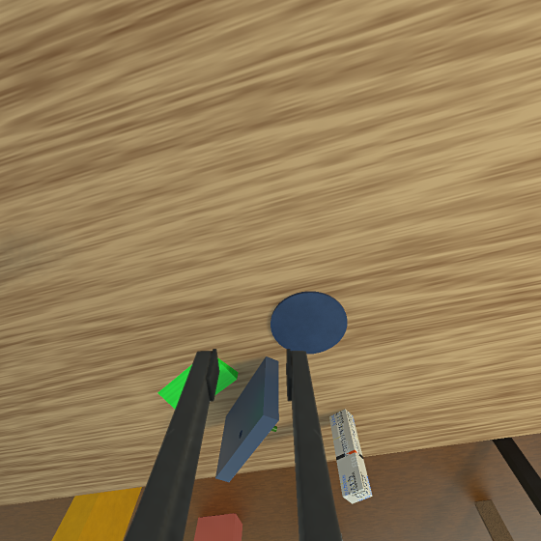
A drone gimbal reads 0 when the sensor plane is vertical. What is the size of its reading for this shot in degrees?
around 62°

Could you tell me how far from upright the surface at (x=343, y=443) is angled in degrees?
around 0°

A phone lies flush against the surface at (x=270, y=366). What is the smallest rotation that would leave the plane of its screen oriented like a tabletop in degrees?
around 90°

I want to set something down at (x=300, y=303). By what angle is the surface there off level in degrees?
around 0°

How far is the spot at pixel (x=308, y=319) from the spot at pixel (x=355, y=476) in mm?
around 218 millimetres

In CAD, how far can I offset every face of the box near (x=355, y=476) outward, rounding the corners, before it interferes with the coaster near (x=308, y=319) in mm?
around 131 millimetres

